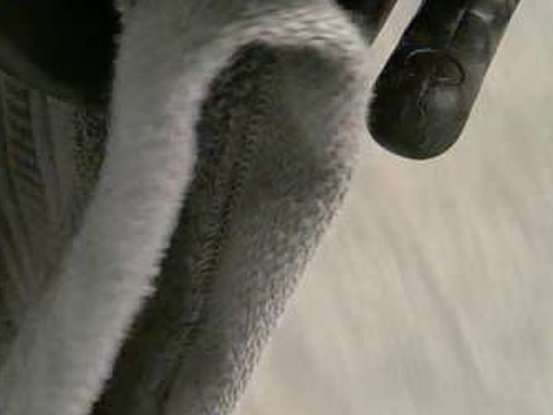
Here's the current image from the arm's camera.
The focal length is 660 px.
<question>Guess how far the point at x=449, y=404 is from the lens. No need to be exact.</question>
<answer>I'd say 23 in.</answer>
<question>If I drew a straight line from the point at x=482, y=319 to the point at x=449, y=404, how long would it be? No need to be exact.</question>
<answer>About 3 in apart.</answer>
<question>How far is the point at x=499, y=346 from where the picture was taken? No need to be exact.</question>
<answer>The camera is 22 in from the point at x=499, y=346.</answer>
<question>For this image, determine the depth of the point at x=482, y=319. No need to be exact.</question>
<answer>That's 22 in.</answer>
<question>How far is the point at x=409, y=402 to the point at x=282, y=356? No need to be exact.</question>
<answer>Roughly 5 in in a straight line.</answer>
<question>I'd like the distance from the camera to the point at x=282, y=356. No need to be exact.</question>
<answer>Somewhere near 24 in.</answer>
<question>Could you work out the distance between the point at x=459, y=262 and the point at x=499, y=346? No need to be exact.</question>
<answer>They're about 3 in apart.</answer>
<question>the depth at the point at x=459, y=262? No need to be exact.</question>
<answer>About 22 in from the camera.</answer>
